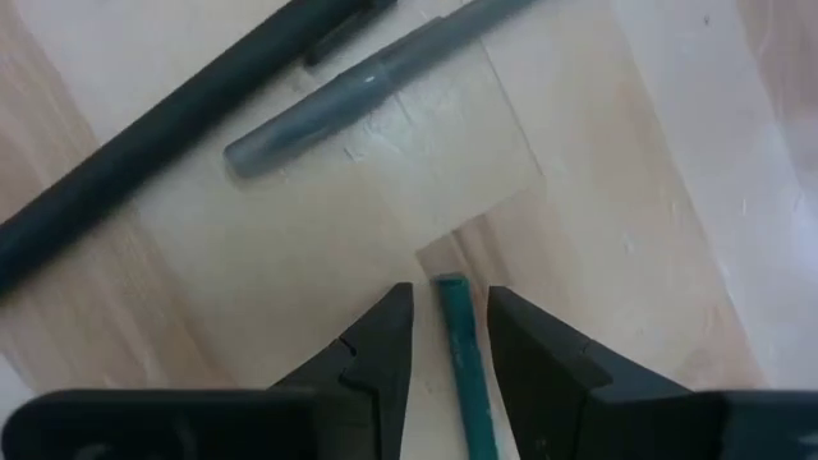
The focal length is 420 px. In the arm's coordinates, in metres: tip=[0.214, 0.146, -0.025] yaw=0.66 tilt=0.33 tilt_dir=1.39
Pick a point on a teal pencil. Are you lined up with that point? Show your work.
Teal pencil: at (463, 371)
Where the gripper would land: (450, 303)
Offset right in the image: about 0.000 m
Offset up in the image: about -0.014 m
Image right, in the arm's axes = (cos(yaw), sin(yaw)) = (cos(0.66), sin(0.66)) = (0.790, 0.613)
Image up, in the arm's axes = (-sin(yaw), cos(yaw)) = (-0.613, 0.790)
Move = offset right * image right + offset up * image up = 0.000 * (0.790, 0.613) + (-0.014) * (-0.613, 0.790) = (0.009, -0.011) m
Goal = tip + move = (0.214, 0.146) + (0.009, -0.011) = (0.223, 0.135) m
Distance to move = sqrt(0.009^2 + (-0.011)^2) = 0.014 m
Lined up (within 0.02 m)? 0.014 < 0.02, so yes
